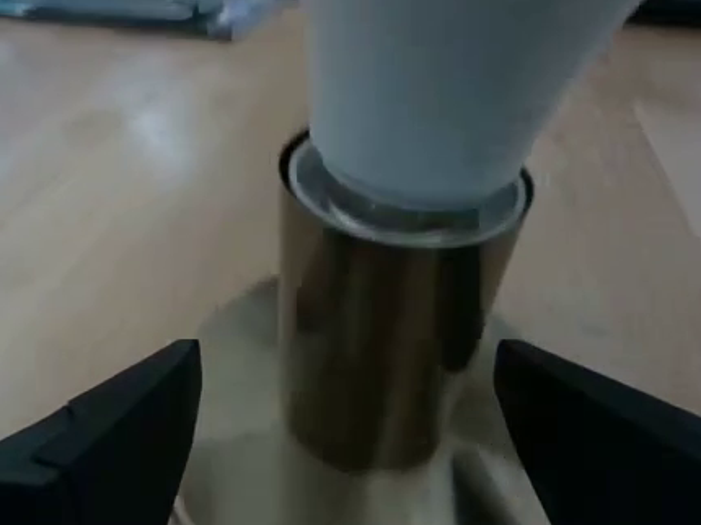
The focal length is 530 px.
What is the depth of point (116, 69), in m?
0.328
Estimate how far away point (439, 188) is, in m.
0.073
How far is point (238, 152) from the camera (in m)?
0.248
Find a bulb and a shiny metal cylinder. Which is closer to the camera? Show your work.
Bulb: at (450, 52), depth: about 5.7 cm
Shiny metal cylinder: at (392, 273), depth: about 7.9 cm
Comparison: 5.7 < 7.9
Closer to the camera: bulb
